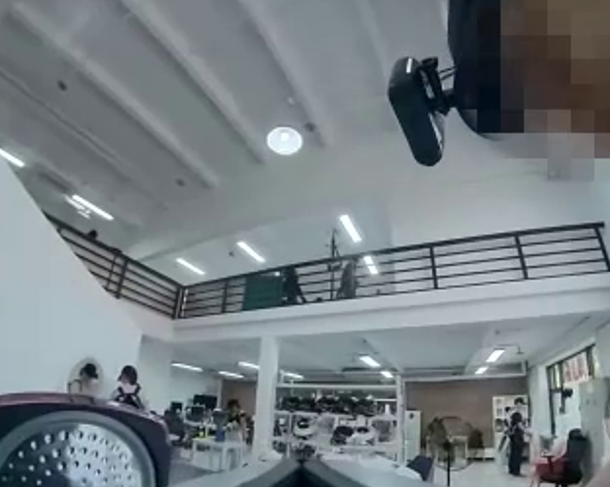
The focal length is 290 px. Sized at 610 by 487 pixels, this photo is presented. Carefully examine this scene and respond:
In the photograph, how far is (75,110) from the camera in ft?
16.475

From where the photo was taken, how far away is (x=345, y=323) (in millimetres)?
4267

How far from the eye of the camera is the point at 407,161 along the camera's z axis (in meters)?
5.504

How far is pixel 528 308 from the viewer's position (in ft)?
11.016

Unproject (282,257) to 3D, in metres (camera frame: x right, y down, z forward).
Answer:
(-0.655, 0.387, 8.686)

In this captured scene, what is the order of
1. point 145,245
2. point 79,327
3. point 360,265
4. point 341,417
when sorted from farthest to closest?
point 145,245 > point 360,265 > point 341,417 > point 79,327

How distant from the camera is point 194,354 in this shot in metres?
7.441

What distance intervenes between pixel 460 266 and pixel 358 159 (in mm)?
2925

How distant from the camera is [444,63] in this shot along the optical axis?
4.385 metres

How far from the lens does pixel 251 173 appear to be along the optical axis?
23.124 ft

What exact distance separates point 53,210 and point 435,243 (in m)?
8.957

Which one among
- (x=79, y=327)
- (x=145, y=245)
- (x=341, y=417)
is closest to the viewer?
(x=79, y=327)

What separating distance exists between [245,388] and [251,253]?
4.009 meters

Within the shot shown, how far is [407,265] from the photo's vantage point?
4.627 m

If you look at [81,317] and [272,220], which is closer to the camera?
[81,317]

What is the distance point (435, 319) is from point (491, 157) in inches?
123.67

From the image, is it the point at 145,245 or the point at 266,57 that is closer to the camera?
the point at 266,57

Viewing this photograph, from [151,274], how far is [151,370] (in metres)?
2.496

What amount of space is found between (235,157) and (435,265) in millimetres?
4798

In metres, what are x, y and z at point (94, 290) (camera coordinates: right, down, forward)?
(-2.501, 0.454, 3.044)

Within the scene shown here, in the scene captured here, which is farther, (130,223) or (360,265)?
(130,223)

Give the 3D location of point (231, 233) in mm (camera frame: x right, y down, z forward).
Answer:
(-1656, -252, 6696)

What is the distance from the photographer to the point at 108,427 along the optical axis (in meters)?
0.284
